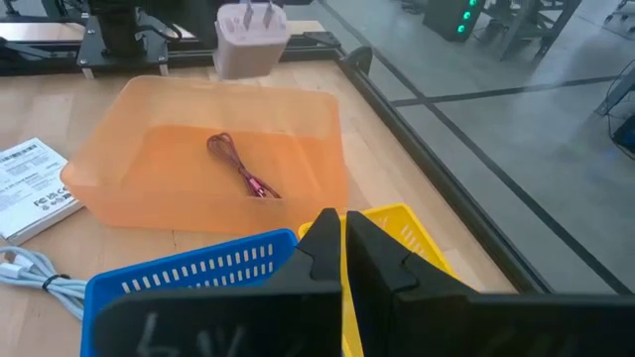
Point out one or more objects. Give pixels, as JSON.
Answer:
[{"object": "thin red cable", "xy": [239, 169]}]

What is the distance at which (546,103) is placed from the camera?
2.529 metres

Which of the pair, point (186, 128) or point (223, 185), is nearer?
point (223, 185)

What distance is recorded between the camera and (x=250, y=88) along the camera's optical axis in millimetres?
407

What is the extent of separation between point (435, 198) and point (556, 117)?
2642mm

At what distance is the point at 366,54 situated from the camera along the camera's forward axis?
60.8 centimetres

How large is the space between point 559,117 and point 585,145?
329 mm

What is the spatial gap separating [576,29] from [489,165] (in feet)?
9.898

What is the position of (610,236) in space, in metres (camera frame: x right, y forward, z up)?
(1.484, 1.606, -0.292)

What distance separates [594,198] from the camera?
5.899ft

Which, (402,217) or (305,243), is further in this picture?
(402,217)

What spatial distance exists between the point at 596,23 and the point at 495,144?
309.7 cm

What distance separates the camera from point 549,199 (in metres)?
1.740

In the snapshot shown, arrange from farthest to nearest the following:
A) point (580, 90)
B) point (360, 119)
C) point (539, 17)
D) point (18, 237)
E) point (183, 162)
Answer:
point (539, 17), point (580, 90), point (360, 119), point (183, 162), point (18, 237)

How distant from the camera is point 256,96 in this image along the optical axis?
414 millimetres

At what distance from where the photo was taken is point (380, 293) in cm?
6.7

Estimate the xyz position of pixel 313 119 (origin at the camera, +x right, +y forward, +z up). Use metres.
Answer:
(-0.006, 0.441, 0.081)

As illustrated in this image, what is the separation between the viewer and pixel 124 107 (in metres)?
0.365
